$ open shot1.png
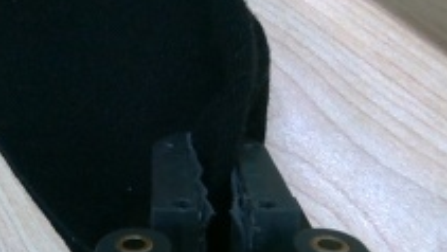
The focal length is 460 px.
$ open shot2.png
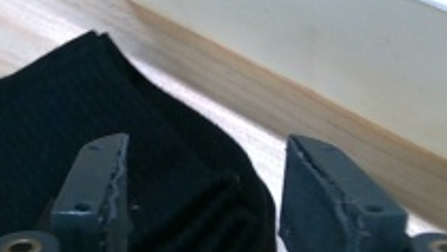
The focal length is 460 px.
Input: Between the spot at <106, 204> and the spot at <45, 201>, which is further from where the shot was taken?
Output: I think the spot at <45, 201>.
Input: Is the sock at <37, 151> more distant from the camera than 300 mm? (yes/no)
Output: no
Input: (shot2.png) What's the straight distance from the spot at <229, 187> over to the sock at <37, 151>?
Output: I get 77 mm.
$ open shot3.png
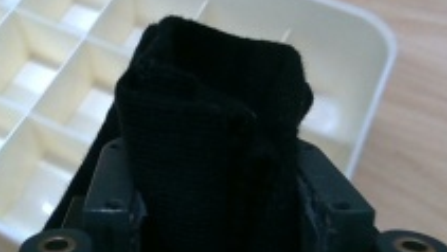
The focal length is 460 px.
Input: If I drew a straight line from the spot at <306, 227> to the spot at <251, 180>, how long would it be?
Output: My estimate is 13 mm.
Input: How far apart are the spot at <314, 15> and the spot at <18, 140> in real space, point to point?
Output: Somewhere around 190 mm.
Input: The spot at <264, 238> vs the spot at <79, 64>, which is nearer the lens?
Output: Looks like the spot at <264, 238>.
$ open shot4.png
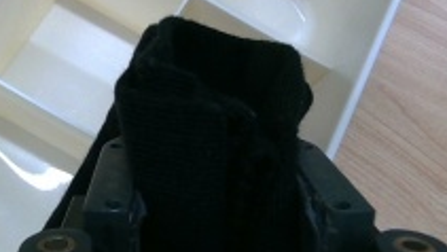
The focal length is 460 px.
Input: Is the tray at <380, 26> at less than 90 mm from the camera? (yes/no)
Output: no
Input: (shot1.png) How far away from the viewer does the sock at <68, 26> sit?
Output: Close to 124 mm.
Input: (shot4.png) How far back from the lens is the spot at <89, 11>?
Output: The spot at <89, 11> sits about 202 mm away.
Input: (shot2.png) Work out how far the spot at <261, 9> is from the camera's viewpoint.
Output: The spot at <261, 9> sits about 151 mm away.
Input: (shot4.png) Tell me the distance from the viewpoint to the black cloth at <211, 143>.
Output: Its depth is about 78 mm.
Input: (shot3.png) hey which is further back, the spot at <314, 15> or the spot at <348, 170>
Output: The spot at <314, 15> is deeper.
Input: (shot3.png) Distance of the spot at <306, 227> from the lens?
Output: Roughly 86 mm.
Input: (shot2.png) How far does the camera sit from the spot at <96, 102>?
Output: 179 mm.
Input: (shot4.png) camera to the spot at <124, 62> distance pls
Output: 199 mm from the camera.
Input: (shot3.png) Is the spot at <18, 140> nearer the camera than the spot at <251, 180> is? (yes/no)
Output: no
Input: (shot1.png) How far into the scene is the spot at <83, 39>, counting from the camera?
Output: 122 mm or so.
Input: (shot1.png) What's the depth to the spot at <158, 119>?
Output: Estimated at 109 mm.
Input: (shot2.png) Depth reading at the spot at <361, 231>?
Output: It's 73 mm away.
